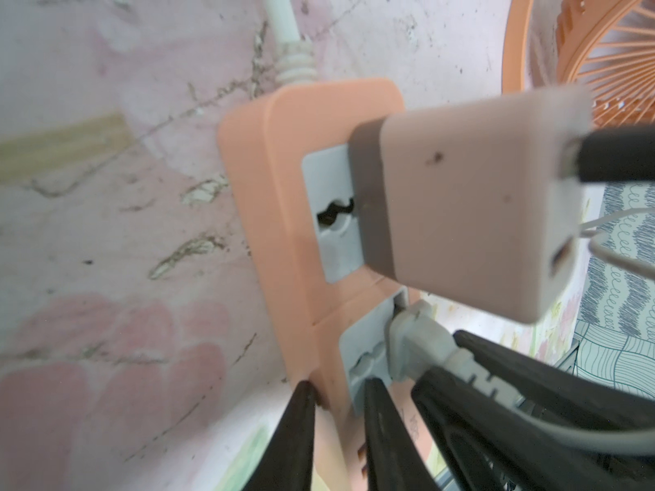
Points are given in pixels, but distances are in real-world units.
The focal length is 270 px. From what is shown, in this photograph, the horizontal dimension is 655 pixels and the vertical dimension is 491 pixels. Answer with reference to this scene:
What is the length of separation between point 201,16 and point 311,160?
4.9 cm

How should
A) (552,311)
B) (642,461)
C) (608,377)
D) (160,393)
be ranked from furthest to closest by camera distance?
(608,377)
(552,311)
(160,393)
(642,461)

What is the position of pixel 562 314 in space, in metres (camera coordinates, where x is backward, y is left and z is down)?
(-0.417, -0.368, 0.101)

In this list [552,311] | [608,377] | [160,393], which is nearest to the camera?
[160,393]

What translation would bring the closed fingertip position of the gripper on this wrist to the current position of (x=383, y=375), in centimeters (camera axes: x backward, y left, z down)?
(-0.4, -1.6, -0.5)

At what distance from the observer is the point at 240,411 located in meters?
0.103

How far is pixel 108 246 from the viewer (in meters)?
0.072

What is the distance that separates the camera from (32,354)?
6.8cm

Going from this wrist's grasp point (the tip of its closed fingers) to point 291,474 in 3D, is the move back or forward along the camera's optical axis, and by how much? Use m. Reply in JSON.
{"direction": "back", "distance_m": 0.035}

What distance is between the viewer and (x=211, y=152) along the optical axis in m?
0.082

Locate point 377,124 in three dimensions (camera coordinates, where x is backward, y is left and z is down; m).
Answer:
(-0.064, -0.012, -0.027)

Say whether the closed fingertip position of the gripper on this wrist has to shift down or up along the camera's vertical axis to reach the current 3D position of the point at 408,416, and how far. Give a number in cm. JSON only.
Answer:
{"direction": "down", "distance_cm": 2.0}

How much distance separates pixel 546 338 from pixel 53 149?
1.665 ft

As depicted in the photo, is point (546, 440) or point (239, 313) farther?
point (239, 313)

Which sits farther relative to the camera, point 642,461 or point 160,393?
point 160,393

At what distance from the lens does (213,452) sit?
0.328 ft

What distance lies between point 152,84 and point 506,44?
0.680 feet

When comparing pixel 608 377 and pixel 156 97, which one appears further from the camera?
pixel 608 377

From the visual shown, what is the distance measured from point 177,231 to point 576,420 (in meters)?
0.117

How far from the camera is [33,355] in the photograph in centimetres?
6.8

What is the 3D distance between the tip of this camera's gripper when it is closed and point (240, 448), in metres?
0.044

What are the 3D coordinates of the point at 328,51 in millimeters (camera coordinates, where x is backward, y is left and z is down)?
(-99, 0, -66)

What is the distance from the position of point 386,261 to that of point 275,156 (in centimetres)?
3.8

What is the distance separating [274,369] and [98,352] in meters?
0.055

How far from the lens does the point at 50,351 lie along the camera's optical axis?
6.9 cm

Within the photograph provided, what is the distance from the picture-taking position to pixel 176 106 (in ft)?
0.246

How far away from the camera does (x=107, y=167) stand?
69mm
